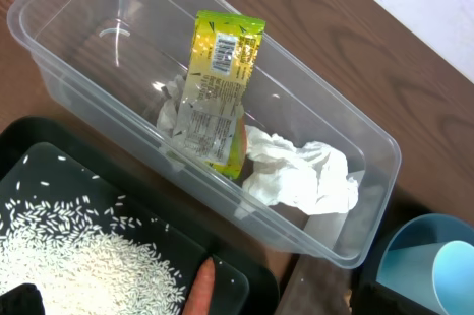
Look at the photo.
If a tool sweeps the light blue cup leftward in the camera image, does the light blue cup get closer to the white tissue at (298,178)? yes
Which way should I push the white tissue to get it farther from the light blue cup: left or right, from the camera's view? left
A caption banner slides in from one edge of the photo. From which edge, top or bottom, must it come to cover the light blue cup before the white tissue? bottom
